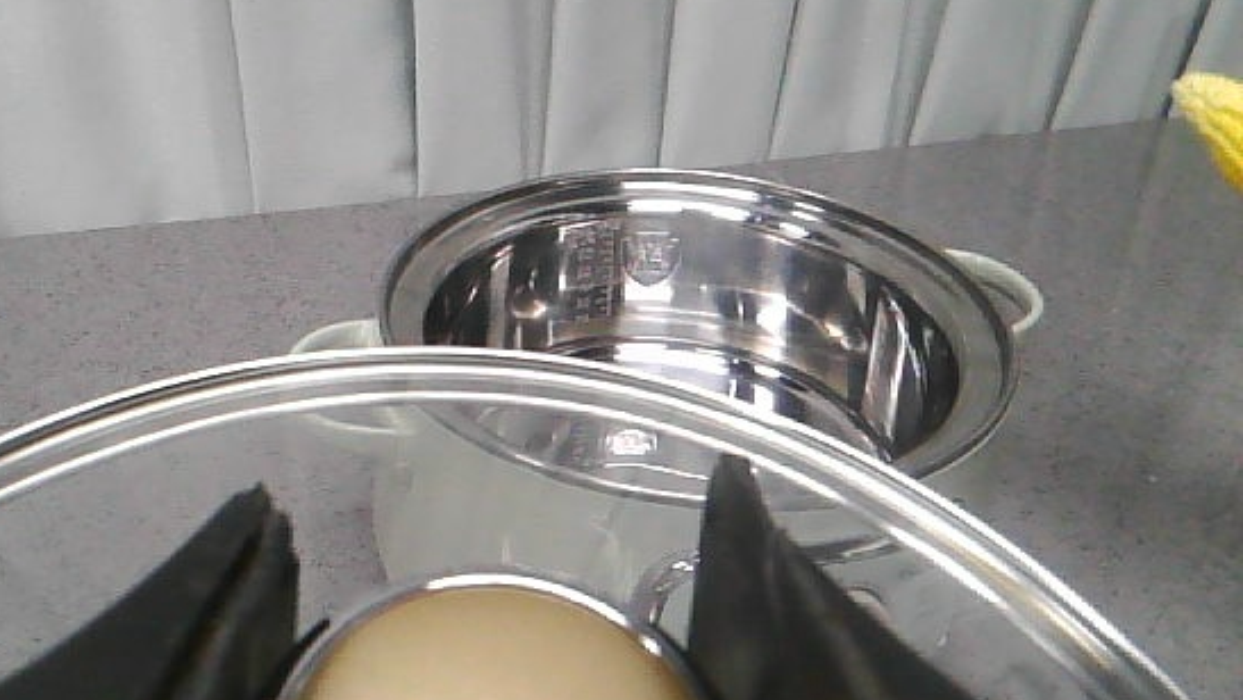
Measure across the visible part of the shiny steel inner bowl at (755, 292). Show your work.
Physical span ≈ 23.2 cm
Opposite edges: (432, 226), (1014, 371)
Apparent span = √((1014 - 432)² + (371 - 226)²) = 600 px
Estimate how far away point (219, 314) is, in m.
0.669
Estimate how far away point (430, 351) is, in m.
0.217
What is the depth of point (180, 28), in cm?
69.7
